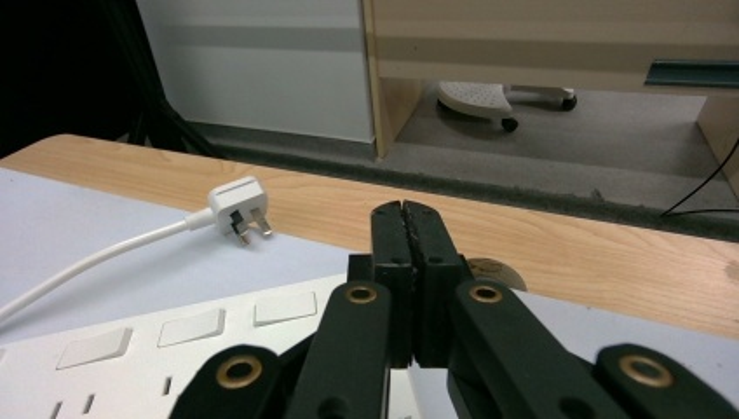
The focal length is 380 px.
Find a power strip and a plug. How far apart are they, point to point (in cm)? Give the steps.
Power strip: pixel (108, 370), depth ≈ 16.3 cm
Plug: pixel (237, 199), depth ≈ 24.1 cm
Offset across the image ≈ 8.2 cm
Depth offset = 24.1 − 16.3 = 7.8 cm
Straight-line distance = √(offset across the image² + depth offset²) = √(8.2² + 7.8²) = 11.3 cm
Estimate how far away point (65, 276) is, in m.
0.217
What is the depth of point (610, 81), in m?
1.023
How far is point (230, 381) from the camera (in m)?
0.057
